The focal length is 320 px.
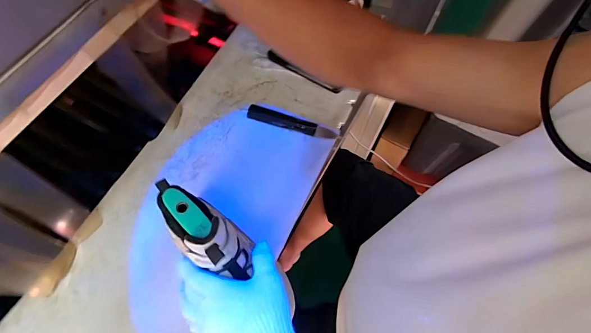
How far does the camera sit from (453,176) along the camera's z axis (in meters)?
0.324

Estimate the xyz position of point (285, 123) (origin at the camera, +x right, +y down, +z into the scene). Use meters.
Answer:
(-0.019, -0.078, 0.588)

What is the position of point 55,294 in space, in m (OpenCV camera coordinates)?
(-0.356, 0.190, 0.479)

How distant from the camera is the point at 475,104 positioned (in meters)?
0.330

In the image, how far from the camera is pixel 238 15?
0.345m

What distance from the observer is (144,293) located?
49.3 cm

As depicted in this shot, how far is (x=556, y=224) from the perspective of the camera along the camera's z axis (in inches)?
8.80

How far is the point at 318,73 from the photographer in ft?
1.297

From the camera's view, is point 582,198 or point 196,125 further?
point 196,125

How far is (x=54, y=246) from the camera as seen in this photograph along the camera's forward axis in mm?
483

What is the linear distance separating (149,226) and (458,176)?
464 mm

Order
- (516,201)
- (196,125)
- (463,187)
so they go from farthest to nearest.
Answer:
1. (196,125)
2. (463,187)
3. (516,201)

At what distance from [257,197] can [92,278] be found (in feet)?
0.907

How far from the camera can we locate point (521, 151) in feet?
0.904

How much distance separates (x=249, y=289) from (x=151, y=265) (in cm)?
21.3

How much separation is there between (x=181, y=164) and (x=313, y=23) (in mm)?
339

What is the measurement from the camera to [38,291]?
0.471 meters

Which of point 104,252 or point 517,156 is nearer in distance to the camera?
point 517,156

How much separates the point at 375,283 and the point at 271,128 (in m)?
0.331

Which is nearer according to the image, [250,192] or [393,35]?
[393,35]

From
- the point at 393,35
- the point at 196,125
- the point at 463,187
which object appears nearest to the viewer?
the point at 463,187

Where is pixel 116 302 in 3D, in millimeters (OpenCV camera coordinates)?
(-268, 203, 482)

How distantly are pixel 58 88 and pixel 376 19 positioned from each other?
0.388m
